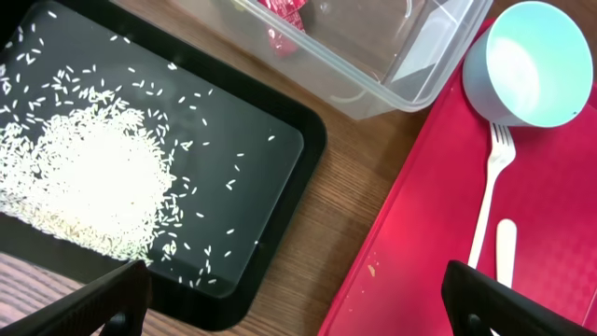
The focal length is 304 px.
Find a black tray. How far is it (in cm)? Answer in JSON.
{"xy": [272, 188], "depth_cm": 27.3}
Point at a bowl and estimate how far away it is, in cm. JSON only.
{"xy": [527, 60], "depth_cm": 32.9}
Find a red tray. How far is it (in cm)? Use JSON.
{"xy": [560, 261], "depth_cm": 33.3}
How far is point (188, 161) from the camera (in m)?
0.259
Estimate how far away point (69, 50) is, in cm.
24.5
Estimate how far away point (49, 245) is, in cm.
22.5
